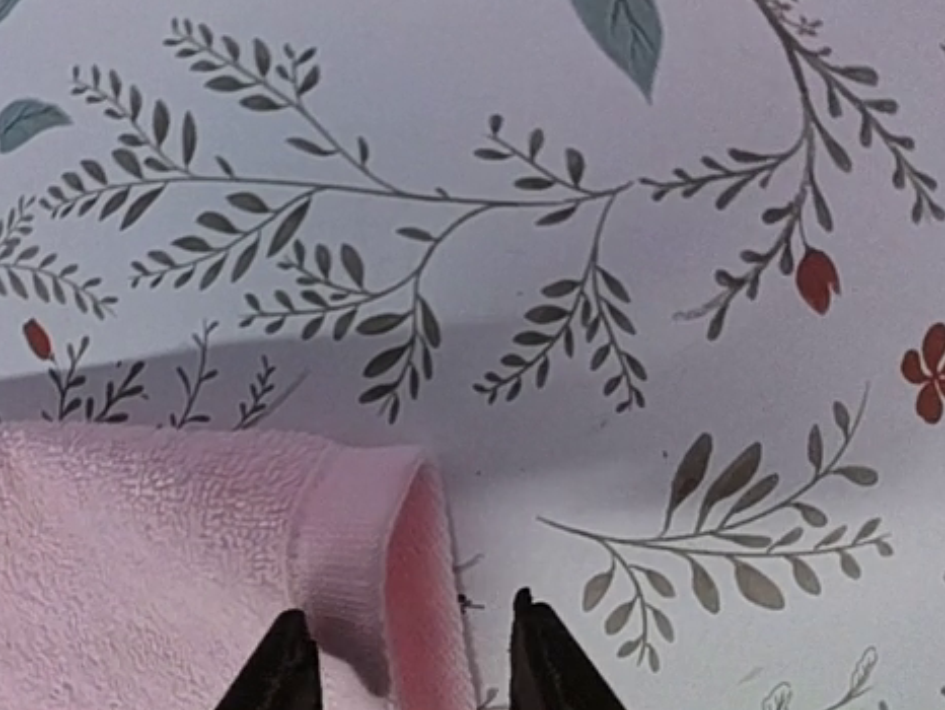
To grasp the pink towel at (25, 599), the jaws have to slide left.
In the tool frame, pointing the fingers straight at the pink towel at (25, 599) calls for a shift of 8.7 centimeters left and 3.3 centimeters down.
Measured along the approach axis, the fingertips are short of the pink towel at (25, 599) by 2.5 centimeters.
